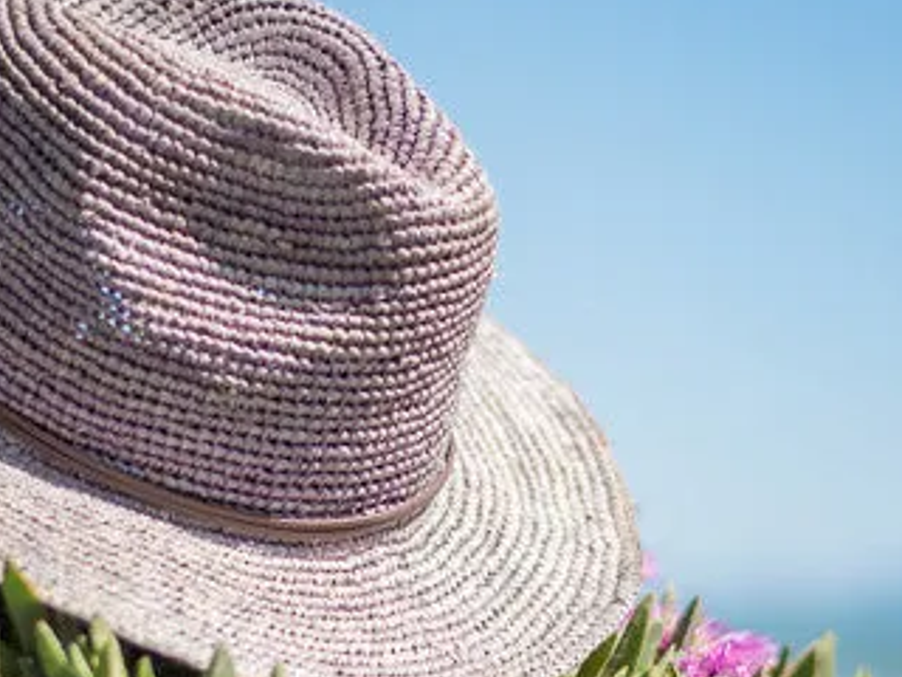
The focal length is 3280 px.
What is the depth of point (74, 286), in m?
1.020
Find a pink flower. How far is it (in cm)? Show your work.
Position in the image: (725, 661)
Opposite edges: (677, 653), (765, 667)
Apparent size = sqrt((765 - 677)**2 + (667 - 653)**2) = 89 px
Actual size ~ 3.2 cm
Depth = focal length * actual size / apparent size = 3280 * 3.2 / 89 = 117.9 cm
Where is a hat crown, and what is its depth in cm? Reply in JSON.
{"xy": [190, 235], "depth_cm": 103.1}
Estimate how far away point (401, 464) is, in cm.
109.5
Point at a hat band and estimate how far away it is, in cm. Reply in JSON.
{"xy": [108, 469], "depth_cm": 102.7}
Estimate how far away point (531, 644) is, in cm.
105.8
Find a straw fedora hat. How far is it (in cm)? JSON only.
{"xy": [162, 345], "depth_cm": 102.7}
